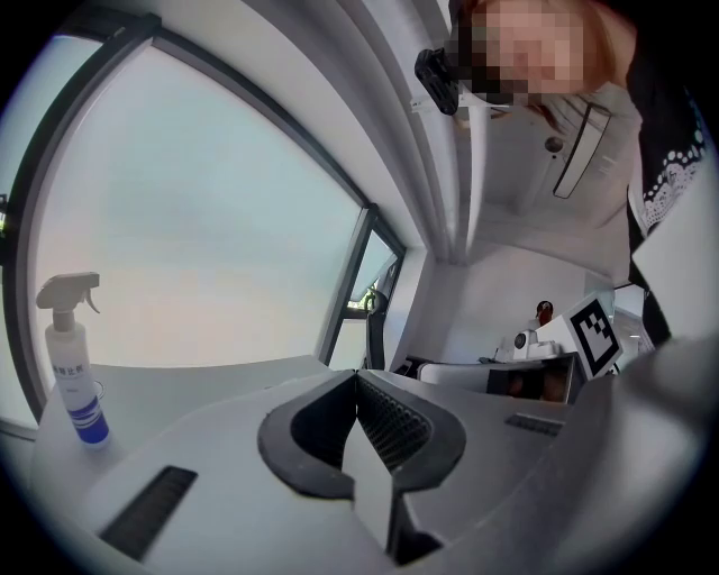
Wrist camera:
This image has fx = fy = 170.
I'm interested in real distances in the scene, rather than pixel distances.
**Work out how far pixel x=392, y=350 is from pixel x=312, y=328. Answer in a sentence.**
Measured point to point, pixel x=392, y=350 and pixel x=312, y=328 are 1.055 meters apart.

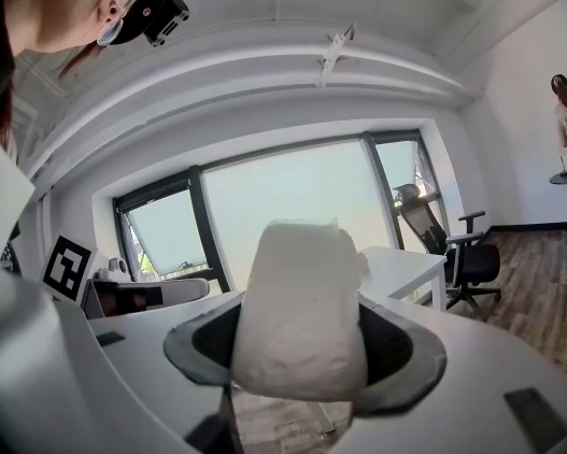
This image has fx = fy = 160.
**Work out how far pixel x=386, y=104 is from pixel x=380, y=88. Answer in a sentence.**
Measured point to point, pixel x=386, y=104 and pixel x=380, y=88 are 0.200 meters apart.

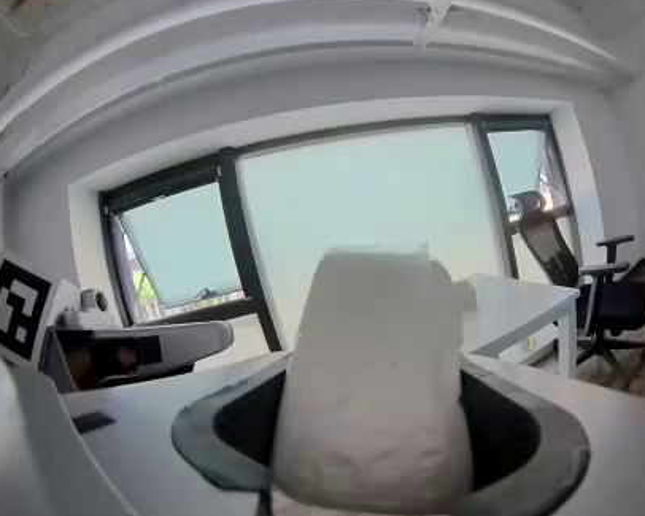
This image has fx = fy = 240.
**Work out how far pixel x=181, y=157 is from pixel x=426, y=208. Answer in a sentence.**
Measured point to point, pixel x=181, y=157 and pixel x=426, y=208 are 1.486 meters apart.

